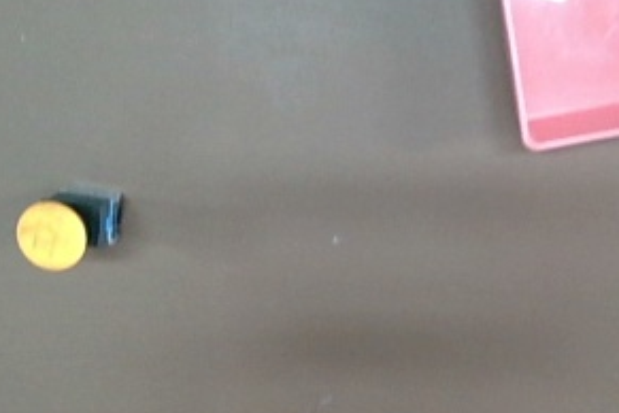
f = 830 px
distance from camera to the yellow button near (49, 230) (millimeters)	457
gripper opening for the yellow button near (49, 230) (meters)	0.038
